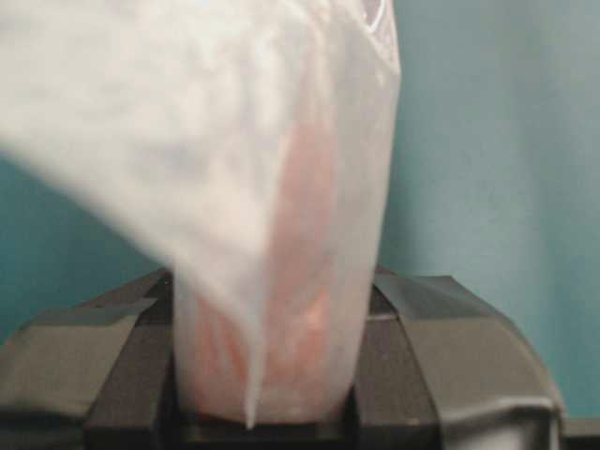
**Question:** If I'm looking through this camera, how far away is the surface at <506, 162>? Use a full sentence.
**Answer:** The photo places the surface at <506, 162> at a depth of 0.159 m.

**Question:** At what distance from the camera does the surface at <463, 177> appear? Use a full sentence.
**Answer:** The photo places the surface at <463, 177> at a depth of 0.158 m.

**Question:** Estimate the true distance between the surface at <598, 174> and the surface at <506, 162>. Use a full sentence.
**Answer:** The surface at <598, 174> and the surface at <506, 162> sit about 0.024 m from each other.

**Question:** What's the depth of the surface at <598, 174> in this frame? Use a full sentence.
**Answer:** The camera sees the surface at <598, 174> at a depth of 0.156 m.

**Question:** i need the depth for the surface at <518, 125>
Use a full sentence.
**Answer:** From the viewpoint of this photo, the surface at <518, 125> is 0.163 m away.

**Question:** Tell me if the surface at <474, 60> is beyond 0.4 m from the camera. Answer yes or no.
**Answer:** no

**Question:** How far away does the surface at <503, 152> sit from the point where this was shot? Use a full sentence.
**Answer:** The photo places the surface at <503, 152> at a depth of 0.160 m.

